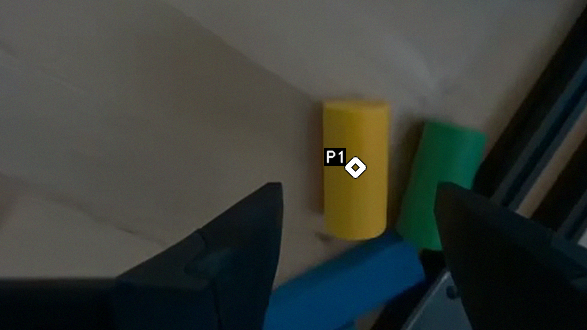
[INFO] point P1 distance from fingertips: 6.5 cm
